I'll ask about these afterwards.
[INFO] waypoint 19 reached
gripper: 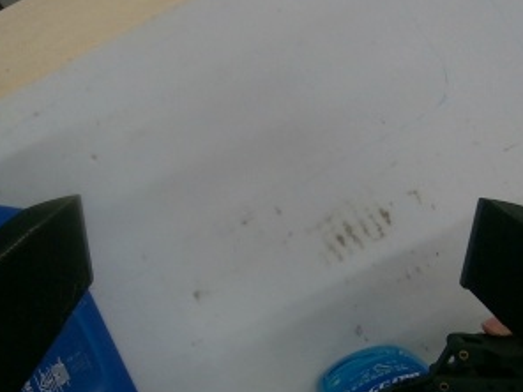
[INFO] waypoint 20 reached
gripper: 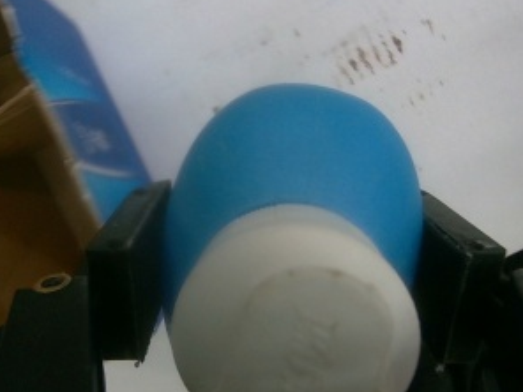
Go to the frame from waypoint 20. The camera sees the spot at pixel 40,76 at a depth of 20.0 cm.
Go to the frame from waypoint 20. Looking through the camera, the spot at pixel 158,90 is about 35.5 cm away.
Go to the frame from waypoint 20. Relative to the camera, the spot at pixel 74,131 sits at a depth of 21.7 cm.
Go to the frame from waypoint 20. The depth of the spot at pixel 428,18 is 36.5 cm.
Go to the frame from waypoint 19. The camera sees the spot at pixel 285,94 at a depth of 35.3 cm.
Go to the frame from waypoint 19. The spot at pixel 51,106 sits 34.3 cm from the camera.
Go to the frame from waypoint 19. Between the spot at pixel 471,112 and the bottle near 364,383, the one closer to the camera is the bottle near 364,383.
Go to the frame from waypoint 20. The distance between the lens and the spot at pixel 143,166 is 35.2 cm.
